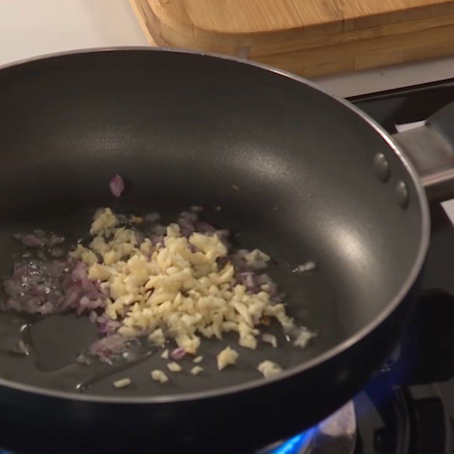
<question>Tell me which is bigger: the minced garlic at pixel (175, 286) or the metal rivet on pan at pixel (402, 194).</question>
<answer>the minced garlic</answer>
<question>Find the distance between the minced garlic at pixel (175, 286) and the camera. I need it in mm.</question>
<answer>about 538 mm</answer>
<question>The metal rivet on pan at pixel (402, 194) is how far from the camera? I need it in mm.</question>
<answer>about 524 mm</answer>
